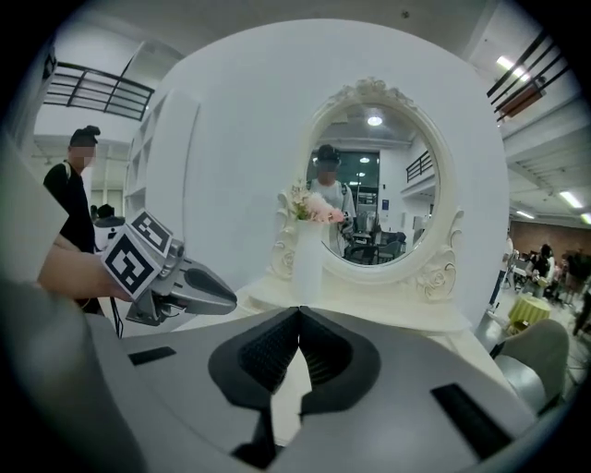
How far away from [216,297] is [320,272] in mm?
288

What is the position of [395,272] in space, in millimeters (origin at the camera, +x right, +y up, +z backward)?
(302, -108, -378)

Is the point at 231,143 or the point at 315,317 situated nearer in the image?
the point at 315,317

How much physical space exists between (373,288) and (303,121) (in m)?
0.64

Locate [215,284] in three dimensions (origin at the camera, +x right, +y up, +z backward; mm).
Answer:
(-136, -75, -205)

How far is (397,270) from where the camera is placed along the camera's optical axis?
14.84 inches

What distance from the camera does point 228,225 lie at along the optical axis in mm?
618

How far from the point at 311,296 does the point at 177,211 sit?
0.92 metres

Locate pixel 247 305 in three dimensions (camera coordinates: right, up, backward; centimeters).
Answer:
(-16.6, -22.0, -42.0)

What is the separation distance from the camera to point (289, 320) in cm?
9.0

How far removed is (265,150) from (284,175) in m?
0.15

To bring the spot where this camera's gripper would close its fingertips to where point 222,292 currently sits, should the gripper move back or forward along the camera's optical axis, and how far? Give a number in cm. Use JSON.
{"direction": "forward", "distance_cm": 9.2}

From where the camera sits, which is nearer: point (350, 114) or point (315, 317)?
point (315, 317)

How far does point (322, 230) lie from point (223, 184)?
52.7 cm

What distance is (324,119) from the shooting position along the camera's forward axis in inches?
15.16

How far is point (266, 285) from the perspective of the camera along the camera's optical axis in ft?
1.59

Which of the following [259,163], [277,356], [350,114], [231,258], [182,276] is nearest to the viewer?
[277,356]

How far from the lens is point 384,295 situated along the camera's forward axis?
0.40 m

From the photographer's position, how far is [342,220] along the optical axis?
1.302ft

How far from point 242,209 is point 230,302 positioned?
1.532 ft

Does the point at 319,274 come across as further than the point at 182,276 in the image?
Yes

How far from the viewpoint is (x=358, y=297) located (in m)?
0.42

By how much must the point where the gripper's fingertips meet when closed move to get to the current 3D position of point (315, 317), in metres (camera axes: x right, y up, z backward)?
(0.019, -0.001, 0.018)

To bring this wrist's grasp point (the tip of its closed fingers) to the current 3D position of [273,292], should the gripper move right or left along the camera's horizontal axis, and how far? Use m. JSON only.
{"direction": "left", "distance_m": 0.074}

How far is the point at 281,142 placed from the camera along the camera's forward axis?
47.1 centimetres

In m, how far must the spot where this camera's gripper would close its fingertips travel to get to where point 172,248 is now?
0.18

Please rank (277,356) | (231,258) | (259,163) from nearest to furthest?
(277,356) → (259,163) → (231,258)
